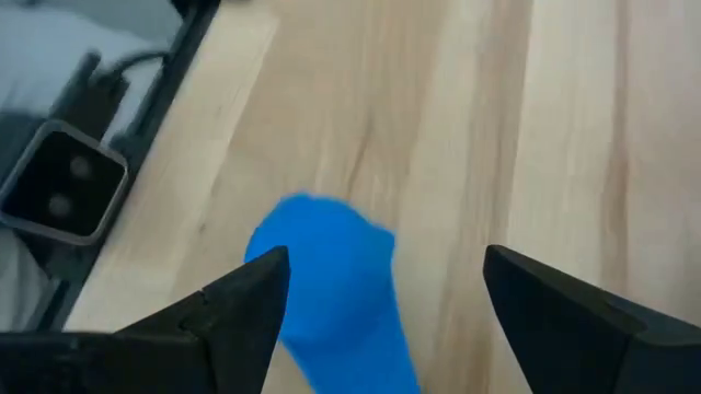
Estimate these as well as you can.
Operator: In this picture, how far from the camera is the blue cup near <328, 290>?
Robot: Depth: 0.132 m.
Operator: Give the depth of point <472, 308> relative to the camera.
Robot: Roughly 0.142 m from the viewpoint.
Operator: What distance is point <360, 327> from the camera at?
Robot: It's roughly 0.133 m from the lens.
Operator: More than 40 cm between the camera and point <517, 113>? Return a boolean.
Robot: false
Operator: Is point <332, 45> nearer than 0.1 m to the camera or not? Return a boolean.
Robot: false
